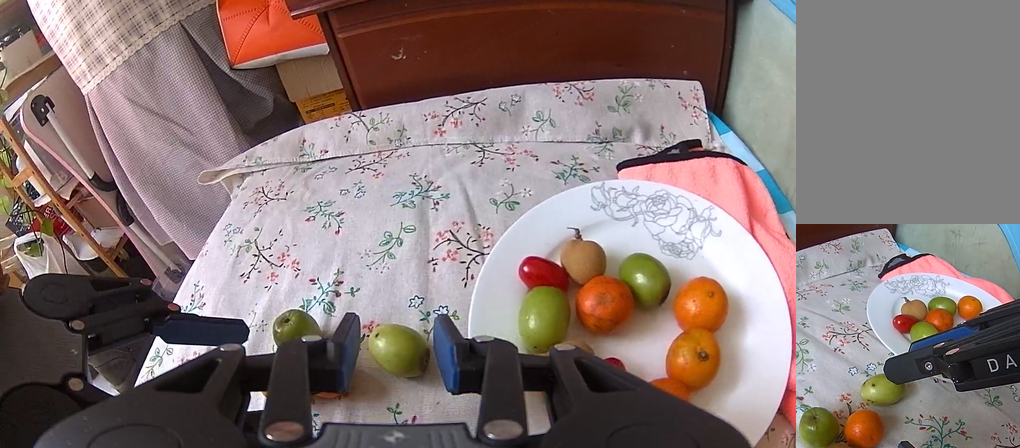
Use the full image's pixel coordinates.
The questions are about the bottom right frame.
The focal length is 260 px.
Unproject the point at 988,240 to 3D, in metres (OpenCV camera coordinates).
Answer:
(0.157, -0.181, 0.447)

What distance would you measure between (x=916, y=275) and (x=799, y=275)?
16.8 centimetres

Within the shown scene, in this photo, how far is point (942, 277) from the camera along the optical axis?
380 mm

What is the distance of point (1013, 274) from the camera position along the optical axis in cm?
44.3

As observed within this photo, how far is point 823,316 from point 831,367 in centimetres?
8.0

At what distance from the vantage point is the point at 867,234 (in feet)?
1.512

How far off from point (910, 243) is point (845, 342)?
376 millimetres

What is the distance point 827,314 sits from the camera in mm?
296

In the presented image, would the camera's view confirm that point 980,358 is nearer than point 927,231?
Yes

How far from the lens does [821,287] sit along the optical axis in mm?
348

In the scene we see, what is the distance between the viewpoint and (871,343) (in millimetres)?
267

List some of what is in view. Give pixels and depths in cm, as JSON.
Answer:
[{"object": "round green fruit", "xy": [818, 428], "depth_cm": 15.6}, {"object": "orange", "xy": [864, 429], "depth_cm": 16.8}, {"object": "oval green fruit", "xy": [882, 390], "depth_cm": 19.7}]

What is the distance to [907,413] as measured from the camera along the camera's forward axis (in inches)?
8.34

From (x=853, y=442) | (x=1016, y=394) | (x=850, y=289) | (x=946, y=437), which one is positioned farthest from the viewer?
(x=850, y=289)

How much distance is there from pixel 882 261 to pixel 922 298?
0.163m

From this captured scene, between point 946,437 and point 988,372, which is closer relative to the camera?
point 988,372

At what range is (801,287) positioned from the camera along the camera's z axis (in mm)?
343

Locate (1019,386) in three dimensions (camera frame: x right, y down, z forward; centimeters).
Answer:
(12.7, 5.0, 26.9)
